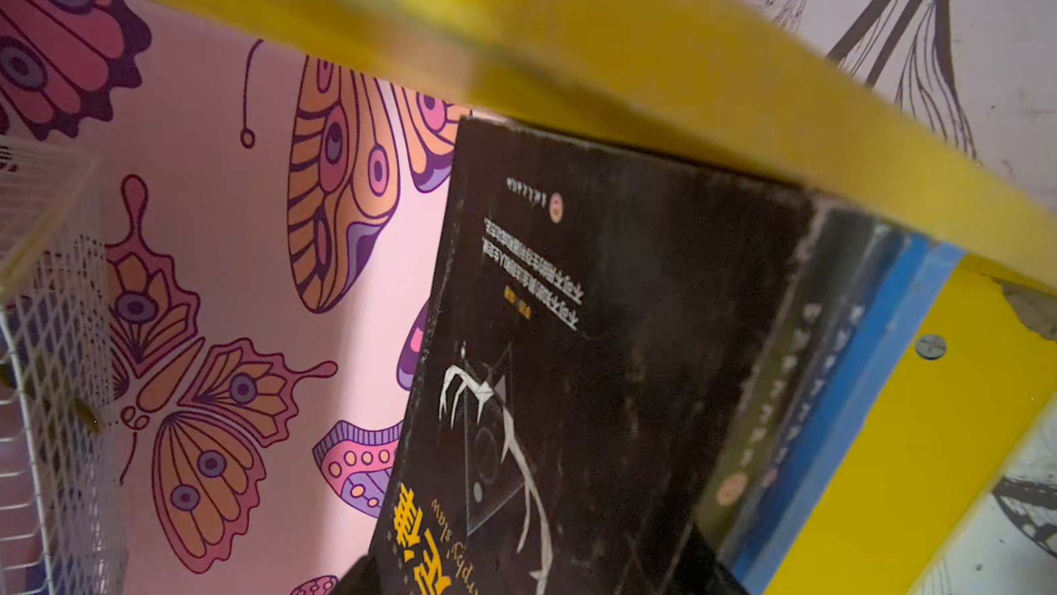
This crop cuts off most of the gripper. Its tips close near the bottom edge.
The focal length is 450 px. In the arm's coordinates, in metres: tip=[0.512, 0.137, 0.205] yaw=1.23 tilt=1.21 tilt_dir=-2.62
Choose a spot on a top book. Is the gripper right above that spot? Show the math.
Top book: pixel (648, 297)
Where the gripper would land: (596, 567)
Offset right in the picture ≈ 0.022 m
Offset up in the picture ≈ 0.054 m
Picture right, in the arm's axes = (cos(yaw), sin(yaw)) = (cos(1.23), sin(1.23)) = (0.334, 0.942)
Picture up, in the arm's axes = (-sin(yaw), cos(yaw)) = (-0.942, 0.334)
Move = offset right × picture right + offset up × picture up = 0.022 × (0.334, 0.942) + 0.054 × (-0.942, 0.334) = (-0.044, 0.039) m
Goal = tip + move = (0.512, 0.137) + (-0.044, 0.039) = (0.468, 0.176) m
Distance to move = √((-0.044)² + 0.039²) = 0.059 m
Lined up (within 0.02 m)? 0.059 ≥ 0.02, so no
